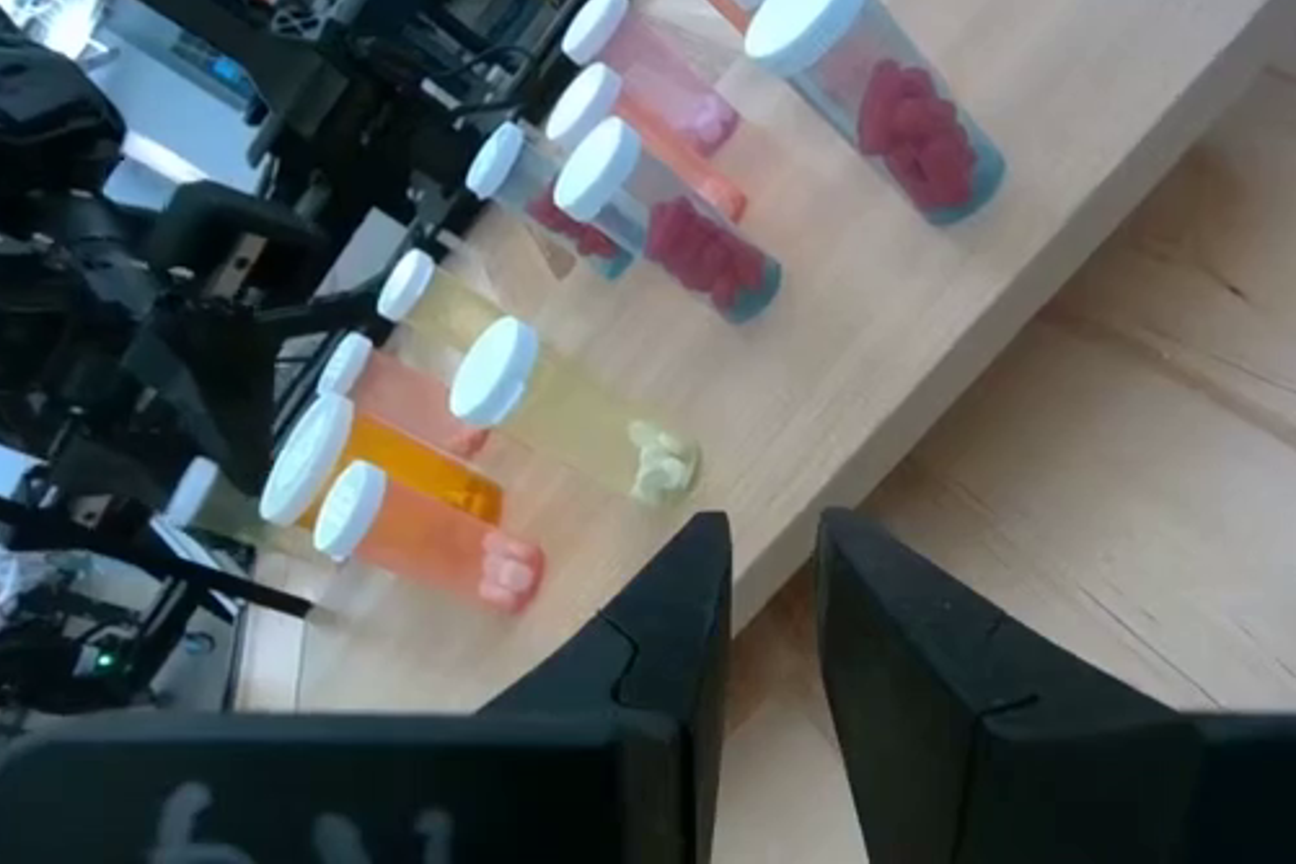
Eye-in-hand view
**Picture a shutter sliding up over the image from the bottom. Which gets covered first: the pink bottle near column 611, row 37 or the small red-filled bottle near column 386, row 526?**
the small red-filled bottle

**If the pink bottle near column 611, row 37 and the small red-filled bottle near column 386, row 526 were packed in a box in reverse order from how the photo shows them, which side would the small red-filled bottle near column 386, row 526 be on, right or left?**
right

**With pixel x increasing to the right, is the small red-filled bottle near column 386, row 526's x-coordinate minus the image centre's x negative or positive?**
negative

